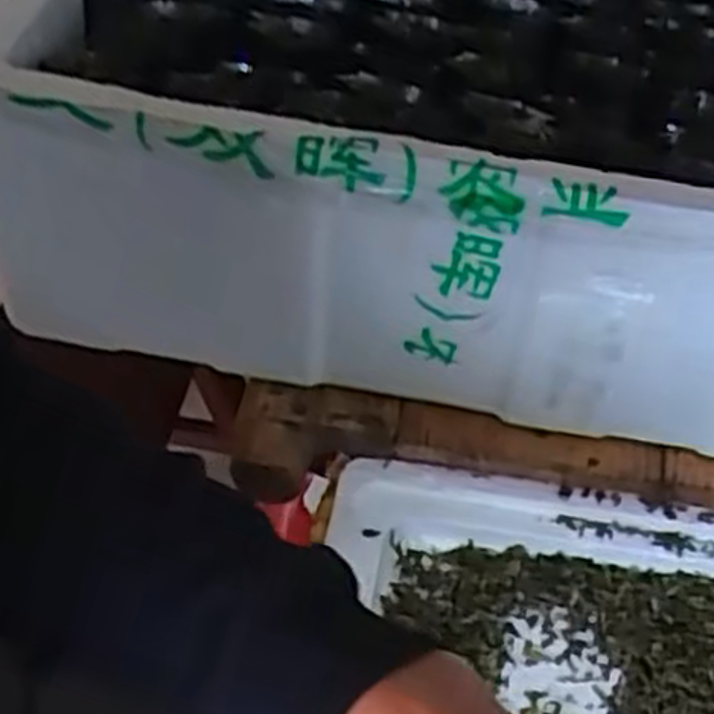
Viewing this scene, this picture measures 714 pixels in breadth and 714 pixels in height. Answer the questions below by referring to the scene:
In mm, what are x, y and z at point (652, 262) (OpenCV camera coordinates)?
(138, -44, 488)

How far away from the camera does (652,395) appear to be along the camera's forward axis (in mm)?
554

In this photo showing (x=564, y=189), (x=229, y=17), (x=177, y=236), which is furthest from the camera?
(x=229, y=17)

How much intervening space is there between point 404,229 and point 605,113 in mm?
129

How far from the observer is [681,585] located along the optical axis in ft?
1.876

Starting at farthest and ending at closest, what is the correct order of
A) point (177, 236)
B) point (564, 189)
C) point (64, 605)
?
point (177, 236) > point (564, 189) > point (64, 605)

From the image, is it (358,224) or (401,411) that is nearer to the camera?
(358,224)

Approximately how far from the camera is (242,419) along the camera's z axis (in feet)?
1.929

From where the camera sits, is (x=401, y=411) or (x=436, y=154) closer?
(x=436, y=154)

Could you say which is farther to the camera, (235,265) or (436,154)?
(235,265)

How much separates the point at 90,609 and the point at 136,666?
0.025 metres

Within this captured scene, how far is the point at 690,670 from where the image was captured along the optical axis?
20.67 inches

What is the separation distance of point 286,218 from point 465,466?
175 millimetres

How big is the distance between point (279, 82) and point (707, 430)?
29.2 cm

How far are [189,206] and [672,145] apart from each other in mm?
241

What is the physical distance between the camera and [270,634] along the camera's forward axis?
322 mm

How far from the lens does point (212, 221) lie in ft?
1.691

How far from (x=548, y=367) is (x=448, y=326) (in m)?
0.058

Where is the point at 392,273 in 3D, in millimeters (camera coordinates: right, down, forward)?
(18, -41, 524)

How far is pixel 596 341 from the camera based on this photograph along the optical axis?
1.754ft

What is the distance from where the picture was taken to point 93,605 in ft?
1.164

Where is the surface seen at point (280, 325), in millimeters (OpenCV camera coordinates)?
(-39, -16, 559)

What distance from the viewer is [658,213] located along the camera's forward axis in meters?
0.474
